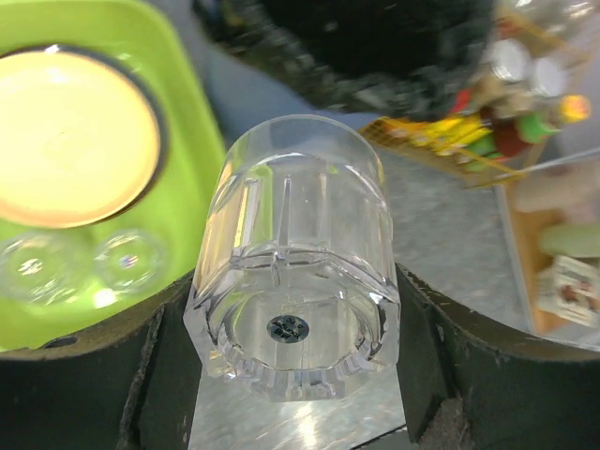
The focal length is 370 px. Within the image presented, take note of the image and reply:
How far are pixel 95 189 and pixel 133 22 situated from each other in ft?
0.655

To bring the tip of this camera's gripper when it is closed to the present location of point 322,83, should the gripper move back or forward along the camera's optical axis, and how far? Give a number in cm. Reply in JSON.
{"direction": "forward", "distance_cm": 10.5}

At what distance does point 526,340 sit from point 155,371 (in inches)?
3.34

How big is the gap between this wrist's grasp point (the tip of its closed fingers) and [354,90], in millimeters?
165

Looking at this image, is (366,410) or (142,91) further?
(366,410)

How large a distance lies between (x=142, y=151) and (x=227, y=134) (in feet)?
0.347

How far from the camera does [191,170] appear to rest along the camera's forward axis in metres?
0.478

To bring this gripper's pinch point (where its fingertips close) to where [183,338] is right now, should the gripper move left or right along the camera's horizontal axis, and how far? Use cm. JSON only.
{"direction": "left", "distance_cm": 3.5}

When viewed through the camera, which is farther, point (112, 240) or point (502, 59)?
point (502, 59)

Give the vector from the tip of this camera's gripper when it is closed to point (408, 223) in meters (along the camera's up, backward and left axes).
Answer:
(0.023, -0.447, -0.168)

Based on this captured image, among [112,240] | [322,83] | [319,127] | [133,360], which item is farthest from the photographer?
[112,240]

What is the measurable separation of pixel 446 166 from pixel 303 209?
555 mm

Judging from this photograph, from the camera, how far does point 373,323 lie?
0.108m

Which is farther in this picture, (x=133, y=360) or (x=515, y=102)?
(x=515, y=102)

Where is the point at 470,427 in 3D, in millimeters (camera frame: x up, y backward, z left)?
(-41, -74, -34)

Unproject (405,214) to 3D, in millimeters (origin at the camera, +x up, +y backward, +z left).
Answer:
(19, -597, -162)

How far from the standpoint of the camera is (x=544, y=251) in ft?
2.211

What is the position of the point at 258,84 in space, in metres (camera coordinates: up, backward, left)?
(0.124, -0.321, 0.042)

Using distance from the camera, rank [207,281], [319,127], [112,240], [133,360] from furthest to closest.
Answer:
[112,240] → [319,127] → [207,281] → [133,360]

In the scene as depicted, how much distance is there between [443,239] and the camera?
618mm

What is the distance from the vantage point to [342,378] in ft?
0.375

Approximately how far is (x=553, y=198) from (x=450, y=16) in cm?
40.9

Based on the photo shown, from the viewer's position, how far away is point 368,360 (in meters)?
0.112

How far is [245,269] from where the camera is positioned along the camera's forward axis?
100mm

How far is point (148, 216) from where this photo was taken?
1.502 ft

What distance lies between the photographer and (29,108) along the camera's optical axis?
0.408m

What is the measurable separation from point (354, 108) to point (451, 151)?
1.119 feet
